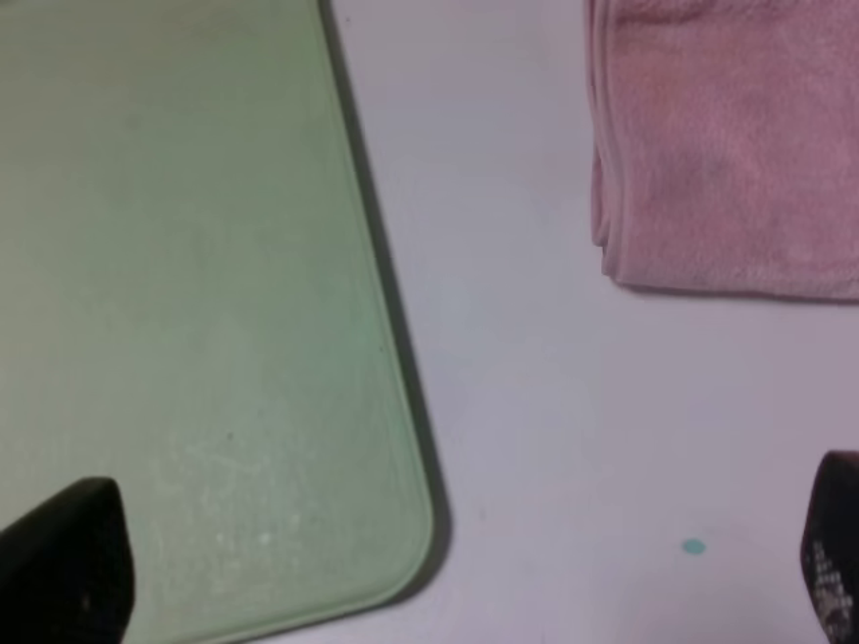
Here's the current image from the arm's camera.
distance gripper fingertips→the towel @ (726, 99)?
a: 1093 millimetres
b: 280 millimetres
c: 553 millimetres
Answer:
b
